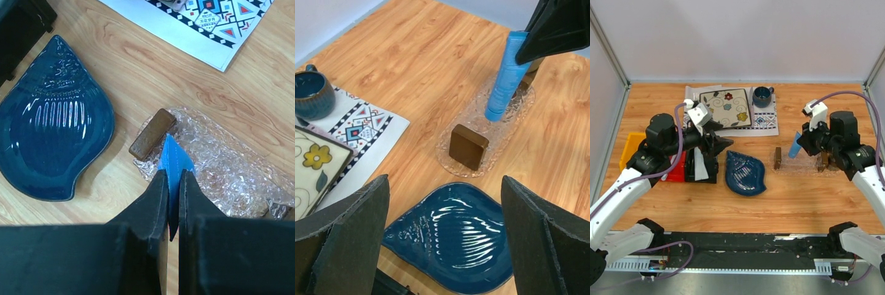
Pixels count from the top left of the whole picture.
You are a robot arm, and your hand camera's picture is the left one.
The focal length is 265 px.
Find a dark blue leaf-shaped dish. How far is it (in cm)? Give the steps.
Pixel: (54, 148)
Opposite edges: (10, 183), (92, 78)
Span in the image = sqrt((92 - 10)**2 + (183 - 78)**2) = 133 px
Real span ~ 16.8 cm
Distance = focal length * real span / span in the image = 265 * 16.8 / 133 = 33.5 cm
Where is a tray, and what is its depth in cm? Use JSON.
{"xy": [54, 129], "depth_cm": 34.6}
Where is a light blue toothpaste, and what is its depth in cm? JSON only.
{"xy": [174, 158], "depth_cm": 12.0}
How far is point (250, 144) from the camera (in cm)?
35.2
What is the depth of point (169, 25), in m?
0.377
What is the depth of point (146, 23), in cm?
37.9
